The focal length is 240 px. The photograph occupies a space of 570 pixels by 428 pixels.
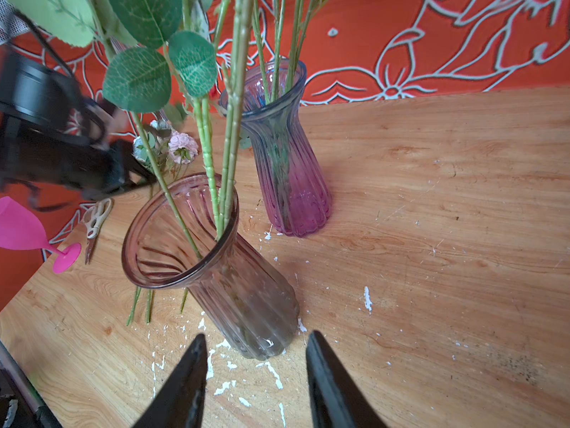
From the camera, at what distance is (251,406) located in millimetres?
282

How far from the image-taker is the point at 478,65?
18.76 inches

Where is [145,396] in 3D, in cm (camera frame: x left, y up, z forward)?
(19.2, -23.2, 31.2)

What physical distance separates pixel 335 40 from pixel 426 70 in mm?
194

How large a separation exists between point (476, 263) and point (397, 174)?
16.6cm

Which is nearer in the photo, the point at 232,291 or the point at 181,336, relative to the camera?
the point at 232,291

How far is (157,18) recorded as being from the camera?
0.118 meters

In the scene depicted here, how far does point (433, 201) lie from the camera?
37.9 cm

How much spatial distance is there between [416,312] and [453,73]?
1.456 feet

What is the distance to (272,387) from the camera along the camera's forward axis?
288 millimetres

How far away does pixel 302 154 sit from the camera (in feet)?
1.028

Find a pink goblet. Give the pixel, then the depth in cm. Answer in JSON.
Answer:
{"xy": [13, 230], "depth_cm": 40.8}

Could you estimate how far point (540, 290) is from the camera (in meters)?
0.287

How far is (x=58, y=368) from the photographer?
1.198 ft

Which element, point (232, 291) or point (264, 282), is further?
point (264, 282)

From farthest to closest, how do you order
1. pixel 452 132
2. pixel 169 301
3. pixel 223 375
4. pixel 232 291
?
pixel 452 132 → pixel 169 301 → pixel 223 375 → pixel 232 291

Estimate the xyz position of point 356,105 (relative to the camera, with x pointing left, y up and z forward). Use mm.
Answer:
(-160, 234, 568)

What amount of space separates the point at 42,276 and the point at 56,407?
0.325m
